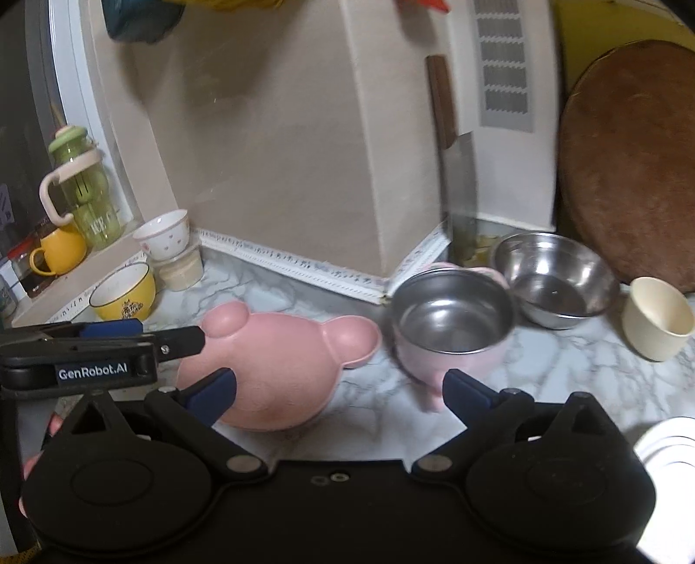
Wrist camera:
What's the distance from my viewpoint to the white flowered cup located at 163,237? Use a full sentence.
The z-distance from the camera to the white flowered cup located at 163,237 is 470 millimeters.
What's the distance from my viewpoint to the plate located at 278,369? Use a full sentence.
The z-distance from the camera to the plate located at 278,369 is 354 millimeters.
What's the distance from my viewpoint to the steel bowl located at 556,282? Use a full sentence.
The z-distance from the camera to the steel bowl located at 556,282 is 379 millimeters.
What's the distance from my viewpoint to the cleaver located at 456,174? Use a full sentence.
The z-distance from the camera to the cleaver located at 456,174 is 379 millimeters.
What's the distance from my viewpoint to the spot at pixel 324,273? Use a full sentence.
The z-distance from the camera to the spot at pixel 324,273 is 398 millimeters.
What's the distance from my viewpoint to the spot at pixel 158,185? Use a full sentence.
The z-distance from the camera to the spot at pixel 158,185 is 541 millimeters.
